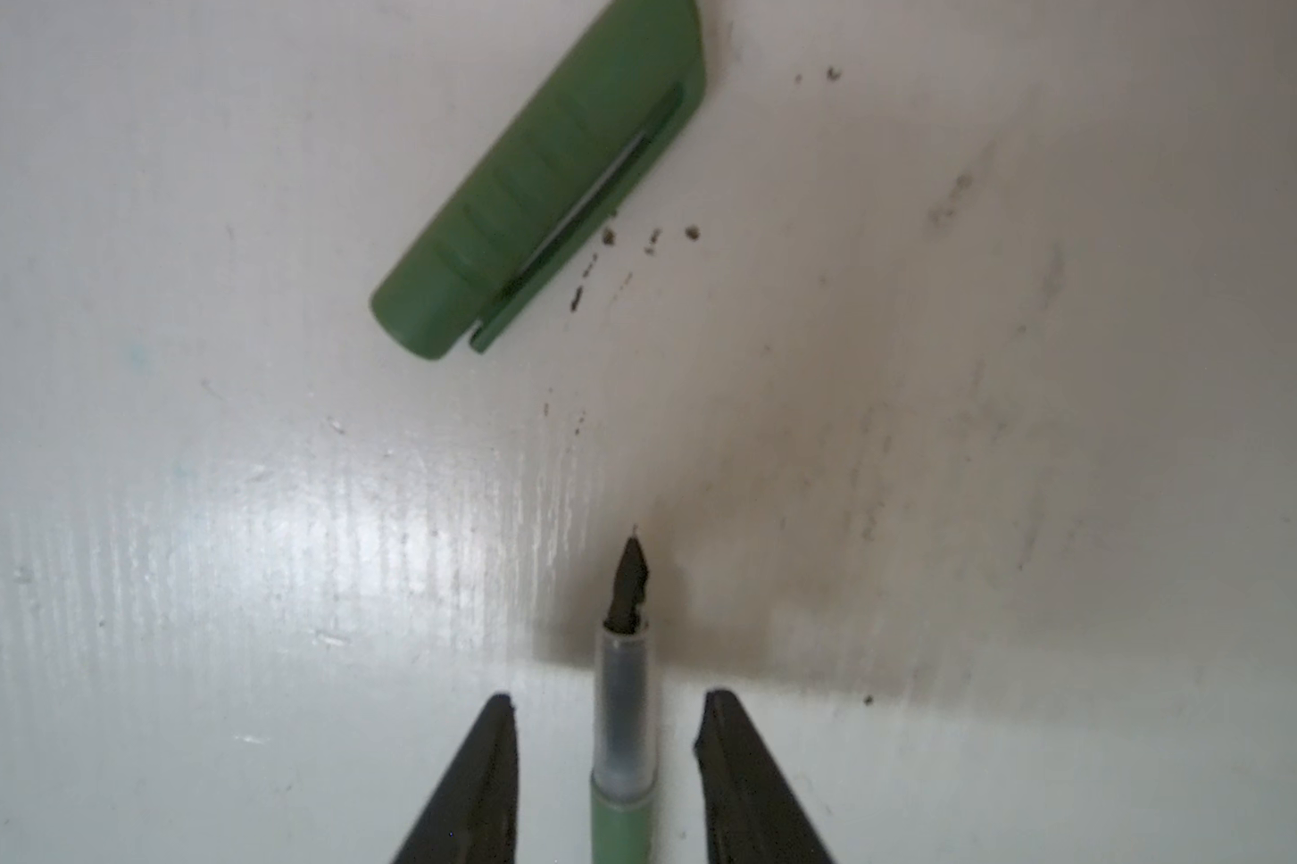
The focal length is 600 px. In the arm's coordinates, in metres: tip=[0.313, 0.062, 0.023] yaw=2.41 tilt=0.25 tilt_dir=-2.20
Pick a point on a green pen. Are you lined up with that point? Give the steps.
Green pen: pixel (627, 730)
Going straight down, the gripper lands at: (604, 683)
Gap right in the picture: about 0.004 m
Gap up in the picture: about -0.009 m
Picture right, in the arm's axes = (cos(yaw), sin(yaw)) = (cos(2.41), sin(2.41)) = (-0.744, 0.668)
Picture up, in the arm's axes = (-sin(yaw), cos(yaw)) = (-0.668, -0.744)
Move = gap right * picture right + gap up * picture up = 0.004 * (-0.744, 0.668) + (-0.009) * (-0.668, -0.744) = (0.003, 0.009) m
New position = tip + move = (0.313, 0.062) + (0.003, 0.009) = (0.316, 0.071) m
Length of the move = sqrt(0.003^2 + 0.009^2) = 0.009 m
Lined up (within 0.02 m)? 0.009 < 0.02, so yes
